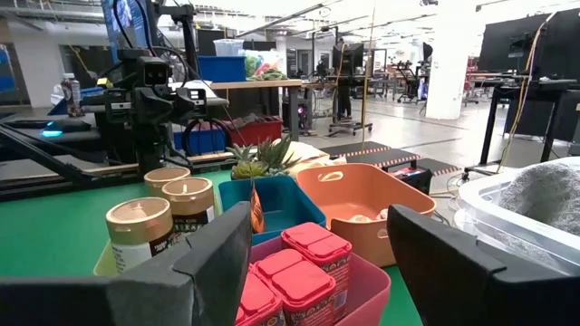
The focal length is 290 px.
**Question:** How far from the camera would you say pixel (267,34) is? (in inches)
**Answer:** 196.7 in

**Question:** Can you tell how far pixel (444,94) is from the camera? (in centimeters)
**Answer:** 512.2 cm

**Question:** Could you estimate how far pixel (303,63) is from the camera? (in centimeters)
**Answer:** 524.0 cm

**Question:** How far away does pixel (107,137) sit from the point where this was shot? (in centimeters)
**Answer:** 94.2 cm

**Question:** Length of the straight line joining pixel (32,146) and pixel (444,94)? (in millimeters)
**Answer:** 5650 mm

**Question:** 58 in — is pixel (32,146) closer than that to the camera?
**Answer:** Yep

